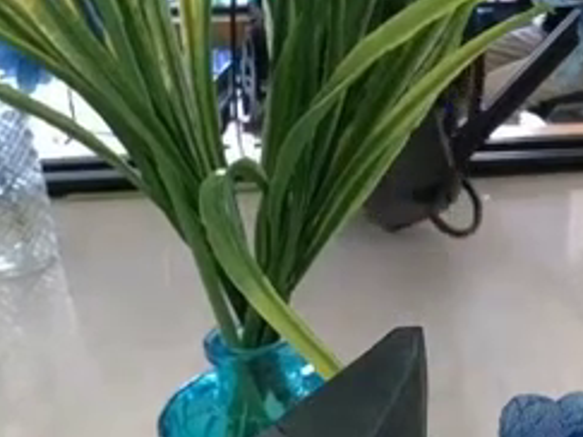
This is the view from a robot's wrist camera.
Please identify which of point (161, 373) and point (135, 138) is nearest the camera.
point (135, 138)
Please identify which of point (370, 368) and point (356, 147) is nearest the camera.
point (370, 368)
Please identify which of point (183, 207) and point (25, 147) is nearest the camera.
point (183, 207)
